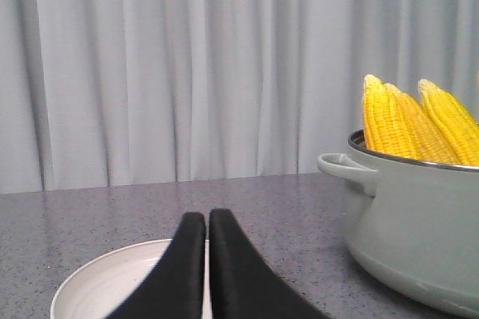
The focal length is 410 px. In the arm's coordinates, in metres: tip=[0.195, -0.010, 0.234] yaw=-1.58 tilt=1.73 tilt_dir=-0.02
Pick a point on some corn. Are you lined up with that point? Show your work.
Corn: pixel (450, 116)
Spot straight below the gripper: below the picture
Offset right in the picture ≈ 0.278 m
Offset up in the picture ≈ 0.338 m
Picture right, in the arm's axes = (cos(yaw), sin(yaw)) = (cos(-1.58), sin(-1.58)) = (-0.009, -1.000)
Picture up, in the arm's axes = (-sin(yaw), cos(yaw)) = (1.000, -0.009)
Move = offset right × picture right + offset up × picture up = 0.278 × (-0.009, -1.000) + 0.338 × (1.000, -0.009) = (0.335, -0.281) m
Goal = tip + move = (0.195, -0.010) + (0.335, -0.281) = (0.530, -0.291) m
Distance to move = √(0.335² + (-0.281)²) = 0.437 m
Lined up (within 0.02 m)? 0.437 ≥ 0.02, so no
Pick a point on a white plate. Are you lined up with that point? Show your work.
White plate: pixel (102, 283)
Spot straight below the gripper: below the picture
Offset right in the picture ≈ -0.099 m
Offset up in the picture ≈ 0.253 m
Picture right, in the arm's axes = (cos(yaw), sin(yaw)) = (cos(-1.58), sin(-1.58)) = (-0.009, -1.000)
Picture up, in the arm's axes = (-sin(yaw), cos(yaw)) = (1.000, -0.009)
Move = offset right × picture right + offset up × picture up = -0.099 × (-0.009, -1.000) + 0.253 × (1.000, -0.009) = (0.254, 0.097) m
Goal = tip + move = (0.195, -0.010) + (0.254, 0.097) = (0.449, 0.087) m
Distance to move = √(0.254² + 0.097²) = 0.272 m
Lined up (within 0.02 m)? 0.272 ≥ 0.02, so no
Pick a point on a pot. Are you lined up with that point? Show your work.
Pot: pixel (411, 218)
Spot straight below the gripper: below the picture
Offset right in the picture ≈ 0.169 m
Offset up in the picture ≈ 0.202 m
Picture right, in the arm's axes = (cos(yaw), sin(yaw)) = (cos(-1.58), sin(-1.58)) = (-0.009, -1.000)
Picture up, in the arm's axes = (-sin(yaw), cos(yaw)) = (1.000, -0.009)
Move = offset right × picture right + offset up × picture up = 0.169 × (-0.009, -1.000) + 0.202 × (1.000, -0.009) = (0.200, -0.171) m
Goal = tip + move = (0.195, -0.010) + (0.200, -0.171) = (0.395, -0.181) m
Distance to move = √(0.200² + (-0.171)²) = 0.263 m
Lined up (within 0.02 m)? 0.263 ≥ 0.02, so no
